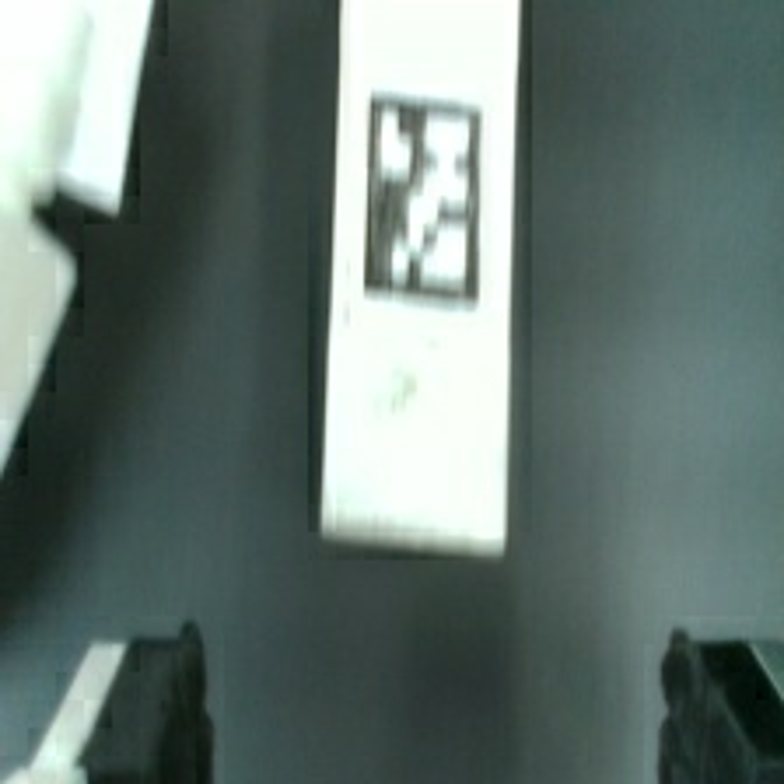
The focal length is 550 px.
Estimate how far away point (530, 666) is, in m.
0.120
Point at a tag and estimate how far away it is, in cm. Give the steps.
Position in the image: (418, 376)
Endpoints: (335, 273), (510, 278)
Apparent size = √((510 − 335)² + (278 − 273)²) = 175 px
Real size ≈ 3.2 cm
Depth = focal length × real size ÷ apparent size = 550 × 3.2 ÷ 175 = 10.1 cm
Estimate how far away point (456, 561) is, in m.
0.120
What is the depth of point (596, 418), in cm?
12.5
